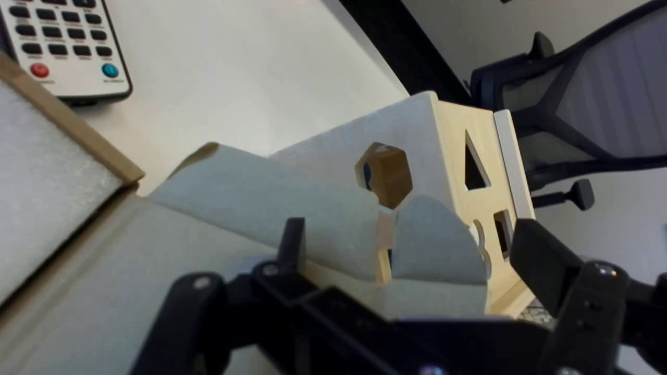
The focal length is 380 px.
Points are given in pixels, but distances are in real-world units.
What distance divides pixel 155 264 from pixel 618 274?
168 mm

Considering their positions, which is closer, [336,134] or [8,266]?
[8,266]

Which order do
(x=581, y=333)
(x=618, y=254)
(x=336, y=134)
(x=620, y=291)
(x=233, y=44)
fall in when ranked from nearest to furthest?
(x=581, y=333)
(x=620, y=291)
(x=336, y=134)
(x=233, y=44)
(x=618, y=254)

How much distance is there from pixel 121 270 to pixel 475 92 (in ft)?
4.500

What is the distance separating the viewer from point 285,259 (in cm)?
12.4

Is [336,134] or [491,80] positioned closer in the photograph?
[336,134]

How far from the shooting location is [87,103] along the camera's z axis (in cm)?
20.2

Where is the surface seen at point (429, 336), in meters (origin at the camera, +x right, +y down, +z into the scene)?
(0.022, 0.035, 0.091)

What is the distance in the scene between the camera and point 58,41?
7.53 inches

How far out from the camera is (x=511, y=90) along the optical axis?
4.145 feet

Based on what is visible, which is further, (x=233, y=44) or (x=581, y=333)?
(x=233, y=44)

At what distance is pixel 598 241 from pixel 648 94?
117.1 cm

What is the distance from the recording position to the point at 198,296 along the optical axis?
0.102 metres

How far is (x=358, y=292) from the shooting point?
0.523 feet

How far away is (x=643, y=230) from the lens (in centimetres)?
183.6

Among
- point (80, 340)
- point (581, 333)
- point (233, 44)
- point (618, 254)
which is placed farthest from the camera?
point (618, 254)

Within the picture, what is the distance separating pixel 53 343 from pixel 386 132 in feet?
0.607

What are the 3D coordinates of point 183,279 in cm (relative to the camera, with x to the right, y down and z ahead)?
(-4.3, 2.6, 10.8)

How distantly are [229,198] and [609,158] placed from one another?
4.222 ft

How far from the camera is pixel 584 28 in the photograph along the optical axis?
157.4 cm

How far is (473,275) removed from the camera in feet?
0.554

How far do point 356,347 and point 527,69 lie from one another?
137.5cm

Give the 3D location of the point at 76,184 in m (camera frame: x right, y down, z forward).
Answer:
(-0.110, -0.002, 0.162)
